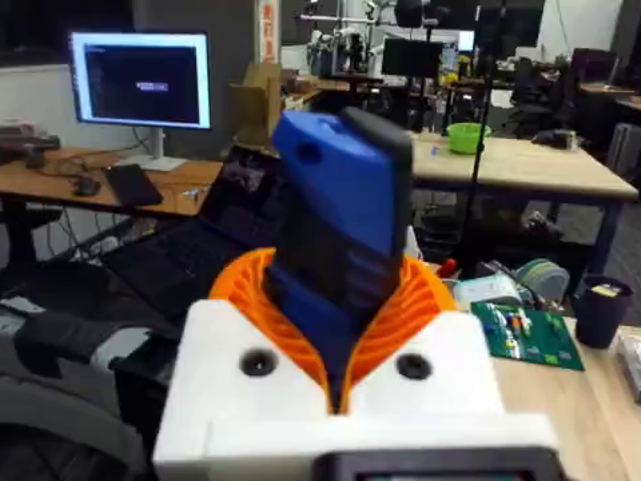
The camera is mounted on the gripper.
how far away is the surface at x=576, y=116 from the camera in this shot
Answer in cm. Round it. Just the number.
515
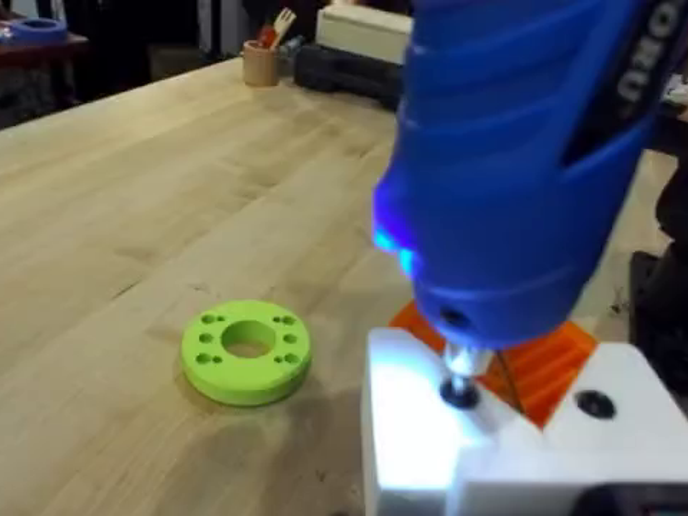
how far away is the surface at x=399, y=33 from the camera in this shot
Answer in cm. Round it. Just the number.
84
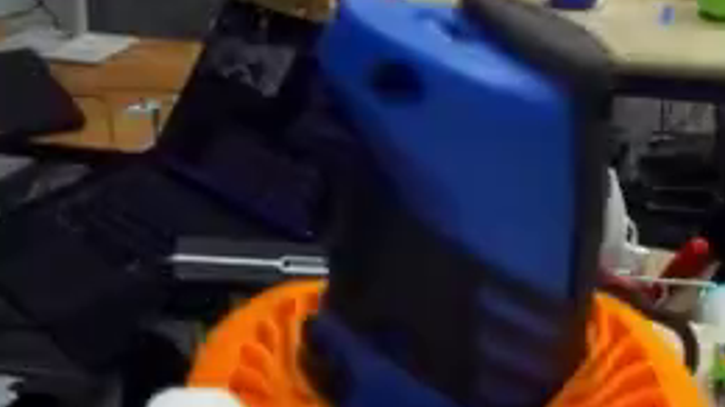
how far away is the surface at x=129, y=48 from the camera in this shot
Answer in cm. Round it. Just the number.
211
